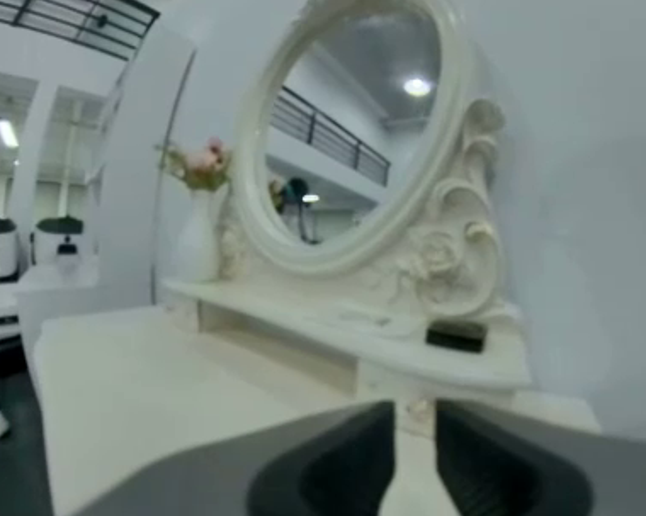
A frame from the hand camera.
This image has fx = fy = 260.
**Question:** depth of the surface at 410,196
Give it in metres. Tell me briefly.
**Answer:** Maybe 0.337m.

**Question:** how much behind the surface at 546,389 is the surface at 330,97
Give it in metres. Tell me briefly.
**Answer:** I'd say 0.316m.

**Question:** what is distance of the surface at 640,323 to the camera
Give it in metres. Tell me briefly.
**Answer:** Roughly 0.170m.

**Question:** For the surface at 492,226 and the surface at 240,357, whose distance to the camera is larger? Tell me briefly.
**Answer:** The surface at 240,357 is further.

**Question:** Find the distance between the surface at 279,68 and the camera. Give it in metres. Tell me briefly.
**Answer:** The surface at 279,68 sits about 0.613m away.

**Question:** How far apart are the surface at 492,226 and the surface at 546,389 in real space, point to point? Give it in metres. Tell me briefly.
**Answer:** roughly 0.267m

